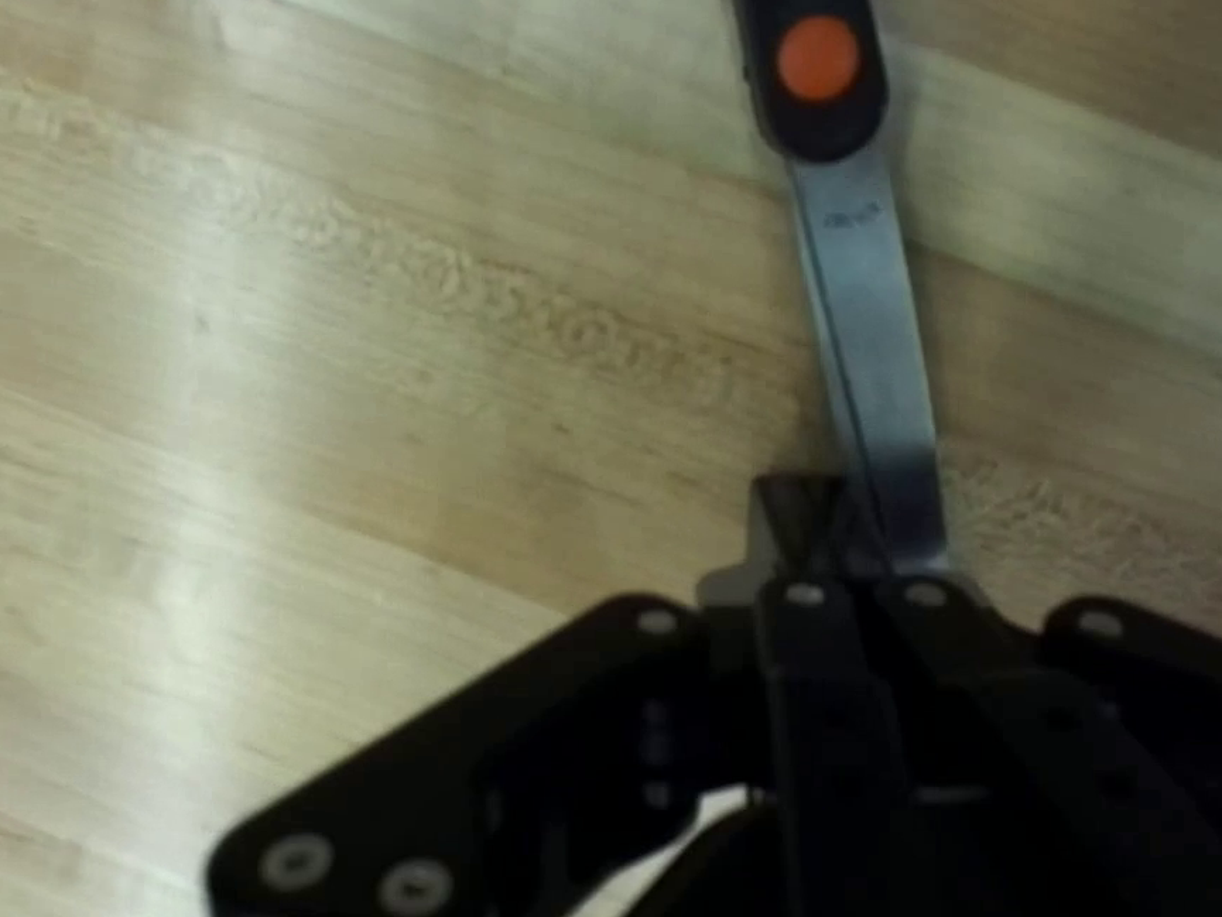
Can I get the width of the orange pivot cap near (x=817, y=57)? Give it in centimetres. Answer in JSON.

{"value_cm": 1.1}

